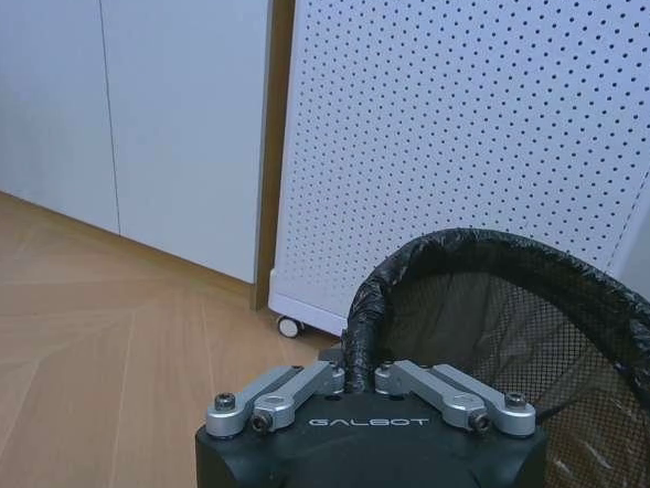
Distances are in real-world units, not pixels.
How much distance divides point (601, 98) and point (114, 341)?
34.32 inches

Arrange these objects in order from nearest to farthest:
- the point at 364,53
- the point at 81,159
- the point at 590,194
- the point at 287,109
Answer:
the point at 590,194 → the point at 364,53 → the point at 287,109 → the point at 81,159

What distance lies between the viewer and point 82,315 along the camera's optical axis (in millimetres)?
876

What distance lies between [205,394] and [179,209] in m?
0.42

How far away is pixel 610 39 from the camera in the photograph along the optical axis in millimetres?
505

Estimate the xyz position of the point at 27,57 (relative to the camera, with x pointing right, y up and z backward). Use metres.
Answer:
(-0.688, 0.429, -1.016)

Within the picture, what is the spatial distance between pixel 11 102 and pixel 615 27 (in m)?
1.27

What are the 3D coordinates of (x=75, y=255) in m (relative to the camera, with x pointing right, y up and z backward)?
(-0.627, -0.029, -1.094)

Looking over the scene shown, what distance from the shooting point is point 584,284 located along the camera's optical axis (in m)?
0.26

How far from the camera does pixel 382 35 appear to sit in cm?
62.2

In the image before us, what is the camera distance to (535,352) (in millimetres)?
270

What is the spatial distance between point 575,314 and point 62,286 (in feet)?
3.33

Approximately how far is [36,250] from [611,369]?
1230 mm

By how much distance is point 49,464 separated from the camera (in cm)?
56.8

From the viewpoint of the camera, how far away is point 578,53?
52.2cm

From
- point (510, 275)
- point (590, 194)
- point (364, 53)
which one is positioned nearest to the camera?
point (510, 275)

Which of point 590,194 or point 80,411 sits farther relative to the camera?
point 80,411

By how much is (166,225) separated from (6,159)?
570 mm

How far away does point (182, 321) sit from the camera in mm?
901

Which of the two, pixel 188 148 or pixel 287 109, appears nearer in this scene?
pixel 287 109

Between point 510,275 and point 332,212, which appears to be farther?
point 332,212

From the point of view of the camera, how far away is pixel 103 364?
2.473 ft

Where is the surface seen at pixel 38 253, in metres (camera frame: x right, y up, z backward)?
(-0.711, -0.023, -1.078)
